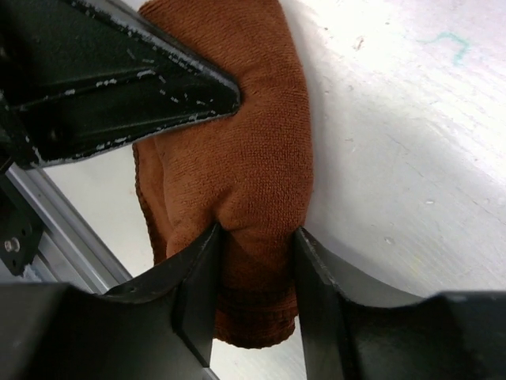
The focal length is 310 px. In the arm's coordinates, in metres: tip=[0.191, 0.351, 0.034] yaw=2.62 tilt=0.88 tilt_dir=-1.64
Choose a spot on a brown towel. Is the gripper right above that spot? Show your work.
Brown towel: pixel (238, 172)
Where the gripper would land: (256, 232)
Offset right in the image ~ 0.001 m
Offset up in the image ~ 0.029 m
Image right, in the arm's axes = (cos(yaw), sin(yaw)) = (cos(2.62), sin(2.62)) = (-0.867, 0.498)
Image up, in the arm's axes = (-sin(yaw), cos(yaw)) = (-0.498, -0.867)
Move = offset right * image right + offset up * image up = 0.001 * (-0.867, 0.498) + 0.029 * (-0.498, -0.867) = (-0.015, -0.025) m
New position = tip + move = (0.191, 0.351) + (-0.015, -0.025) = (0.176, 0.326) m
Distance to move = sqrt((-0.015)**2 + (-0.025)**2) = 0.029 m
Lined up (within 0.02 m)? 0.029 >= 0.02, so no
